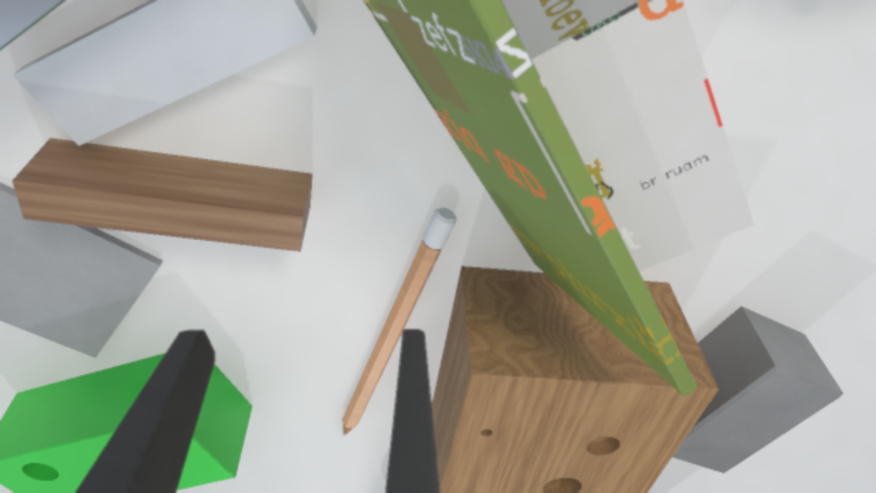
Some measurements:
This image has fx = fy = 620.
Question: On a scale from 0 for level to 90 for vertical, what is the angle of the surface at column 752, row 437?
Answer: about 0°

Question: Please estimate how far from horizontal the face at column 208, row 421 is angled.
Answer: about 90°

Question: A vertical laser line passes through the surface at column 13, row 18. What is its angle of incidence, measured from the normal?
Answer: about 0°

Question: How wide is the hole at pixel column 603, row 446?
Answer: about 0.012 m

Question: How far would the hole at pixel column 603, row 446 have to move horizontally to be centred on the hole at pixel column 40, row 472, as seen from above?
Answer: about 0.215 m

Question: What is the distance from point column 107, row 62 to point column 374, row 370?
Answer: about 0.145 m

